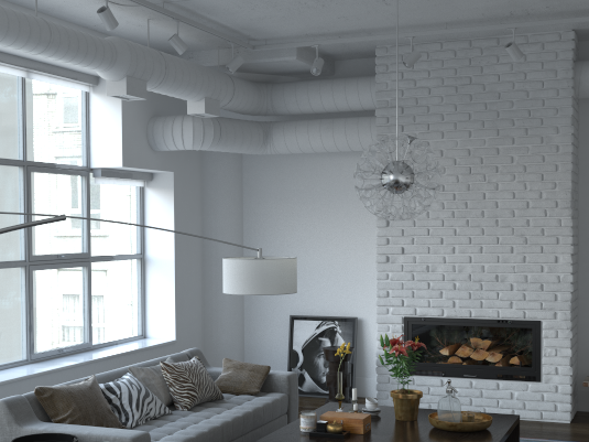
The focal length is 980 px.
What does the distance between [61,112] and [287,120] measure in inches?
1313

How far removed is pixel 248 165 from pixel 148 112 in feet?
4.83

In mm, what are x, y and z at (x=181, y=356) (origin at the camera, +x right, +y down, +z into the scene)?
(-870, 1039, 7416)

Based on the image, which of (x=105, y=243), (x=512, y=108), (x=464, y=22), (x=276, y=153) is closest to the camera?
(x=464, y=22)

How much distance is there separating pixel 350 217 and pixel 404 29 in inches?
82.2

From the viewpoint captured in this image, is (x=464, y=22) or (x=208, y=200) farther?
(x=208, y=200)

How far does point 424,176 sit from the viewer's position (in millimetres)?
6059

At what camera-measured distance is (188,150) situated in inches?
369

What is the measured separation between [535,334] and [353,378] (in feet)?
6.05

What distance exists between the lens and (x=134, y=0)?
255 inches

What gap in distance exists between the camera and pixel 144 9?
7.10m

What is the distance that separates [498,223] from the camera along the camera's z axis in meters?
8.36

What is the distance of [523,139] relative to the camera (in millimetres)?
8275

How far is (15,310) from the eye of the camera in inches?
1011

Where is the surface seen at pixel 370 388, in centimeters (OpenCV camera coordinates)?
(72, 160, 933)

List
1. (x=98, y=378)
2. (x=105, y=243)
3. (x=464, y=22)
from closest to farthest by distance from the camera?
(x=98, y=378) → (x=464, y=22) → (x=105, y=243)

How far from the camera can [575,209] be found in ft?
27.9

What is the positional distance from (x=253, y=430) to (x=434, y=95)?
11.4ft

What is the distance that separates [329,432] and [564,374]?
314cm

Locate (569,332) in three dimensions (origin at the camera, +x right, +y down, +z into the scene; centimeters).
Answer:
(226, 92, 813)

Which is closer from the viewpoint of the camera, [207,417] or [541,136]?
[207,417]

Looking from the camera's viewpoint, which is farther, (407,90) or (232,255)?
(232,255)

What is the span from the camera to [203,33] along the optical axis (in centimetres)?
803
